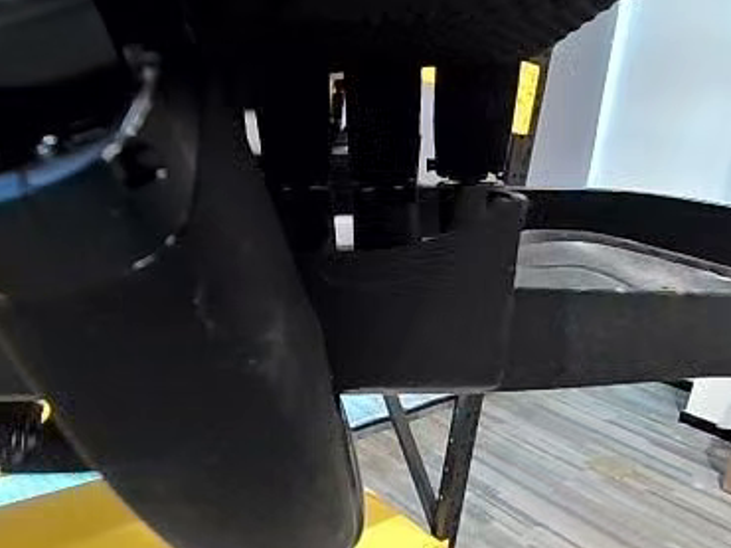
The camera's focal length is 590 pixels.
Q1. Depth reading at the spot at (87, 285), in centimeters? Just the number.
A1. 5.9

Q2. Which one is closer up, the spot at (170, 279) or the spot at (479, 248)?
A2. spot at (170, 279)

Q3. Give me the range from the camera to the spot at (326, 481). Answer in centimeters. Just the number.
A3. 8.5

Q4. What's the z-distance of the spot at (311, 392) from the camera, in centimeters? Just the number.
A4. 7.7

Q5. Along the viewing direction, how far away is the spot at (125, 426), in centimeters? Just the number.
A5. 7.0

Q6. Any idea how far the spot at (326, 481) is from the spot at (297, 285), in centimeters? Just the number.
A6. 3.0

